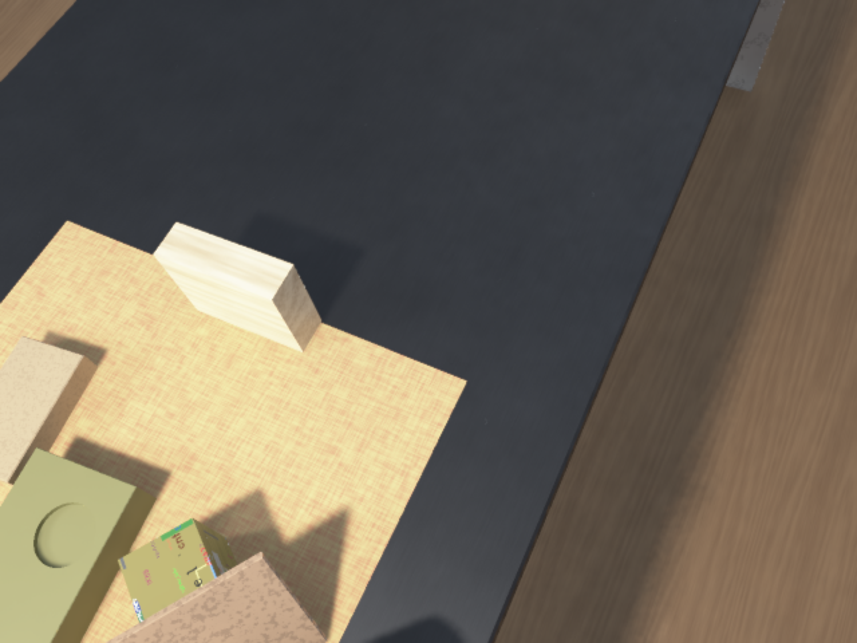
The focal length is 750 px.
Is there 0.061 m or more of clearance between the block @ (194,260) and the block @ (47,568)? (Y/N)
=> Y
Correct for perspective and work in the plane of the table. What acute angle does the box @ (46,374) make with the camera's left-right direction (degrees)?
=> 70
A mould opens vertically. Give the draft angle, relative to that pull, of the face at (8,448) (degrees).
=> 90
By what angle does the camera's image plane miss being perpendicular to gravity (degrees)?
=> 28
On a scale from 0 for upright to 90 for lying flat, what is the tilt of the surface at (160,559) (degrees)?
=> 90
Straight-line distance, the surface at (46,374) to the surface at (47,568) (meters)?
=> 0.140
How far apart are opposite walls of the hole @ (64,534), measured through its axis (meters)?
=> 0.040
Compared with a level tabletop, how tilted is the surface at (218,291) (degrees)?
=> 90
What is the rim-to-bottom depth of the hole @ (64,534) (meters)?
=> 0.004
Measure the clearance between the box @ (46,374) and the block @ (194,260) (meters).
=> 0.082
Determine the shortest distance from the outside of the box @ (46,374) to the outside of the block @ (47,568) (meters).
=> 0.011
